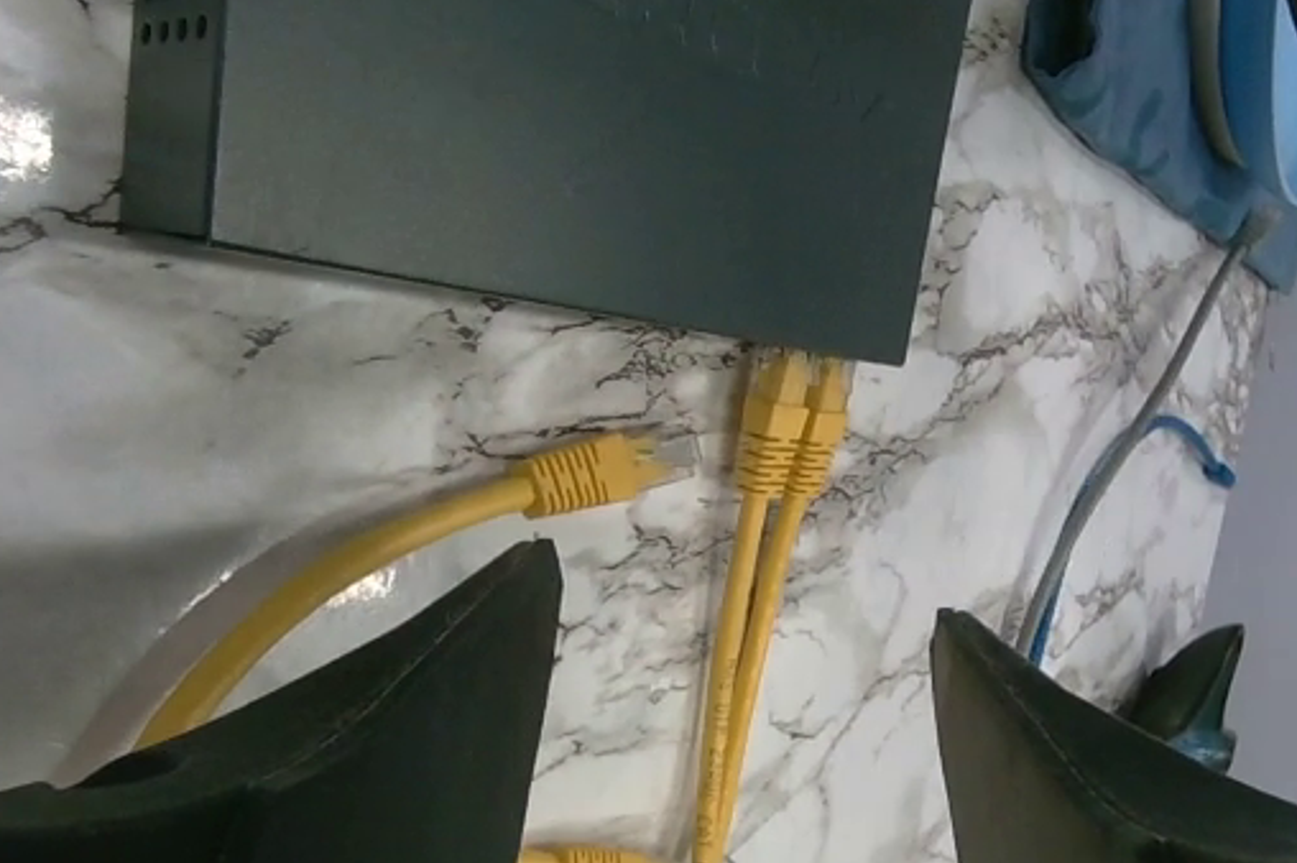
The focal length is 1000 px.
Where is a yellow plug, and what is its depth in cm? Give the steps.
Pixel: (611, 468)
Endpoints: (602, 438), (614, 500)
Size in the image = √((614 - 602)² + (500 - 438)²) = 63 px
Real size ≈ 1.2 cm
Distance = focal length · real size / size in the image = 1000 · 1.2 / 63 = 19.0 cm
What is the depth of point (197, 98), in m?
0.111
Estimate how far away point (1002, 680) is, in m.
0.110
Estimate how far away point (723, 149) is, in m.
0.174
